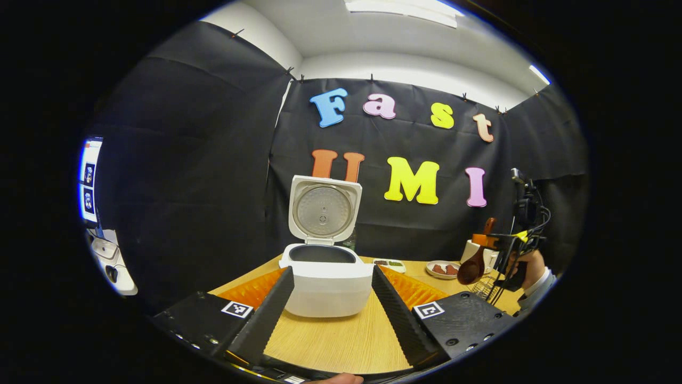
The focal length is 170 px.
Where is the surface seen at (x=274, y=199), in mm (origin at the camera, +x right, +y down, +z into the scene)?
(-409, 36, 989)

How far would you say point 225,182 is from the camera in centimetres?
70.7

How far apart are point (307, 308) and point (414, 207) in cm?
83.0

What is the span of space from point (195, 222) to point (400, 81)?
5.378 feet

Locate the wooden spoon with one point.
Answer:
[473, 264]

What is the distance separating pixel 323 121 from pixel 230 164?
64.0 centimetres

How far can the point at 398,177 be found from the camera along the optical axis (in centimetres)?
94.5

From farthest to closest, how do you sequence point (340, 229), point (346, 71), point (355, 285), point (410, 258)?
point (346, 71), point (410, 258), point (340, 229), point (355, 285)

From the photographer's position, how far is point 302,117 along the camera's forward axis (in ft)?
3.325

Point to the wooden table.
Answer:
(341, 341)

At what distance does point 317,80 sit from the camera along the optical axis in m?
1.029

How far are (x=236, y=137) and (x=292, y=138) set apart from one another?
37.2cm

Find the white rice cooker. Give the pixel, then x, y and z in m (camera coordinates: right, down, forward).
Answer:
(327, 288), at (-0.025, 0.205, 0.282)

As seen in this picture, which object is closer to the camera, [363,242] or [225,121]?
[225,121]

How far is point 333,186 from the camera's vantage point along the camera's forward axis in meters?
0.540

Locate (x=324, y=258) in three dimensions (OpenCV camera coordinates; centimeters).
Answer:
(-5.3, 24.1, 52.9)

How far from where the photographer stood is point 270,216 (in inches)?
38.57

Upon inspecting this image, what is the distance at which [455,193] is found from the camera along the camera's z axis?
2.873 feet

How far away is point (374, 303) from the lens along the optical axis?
0.396 metres

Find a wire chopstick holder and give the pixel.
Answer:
[484,288]

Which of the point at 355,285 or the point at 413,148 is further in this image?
the point at 413,148
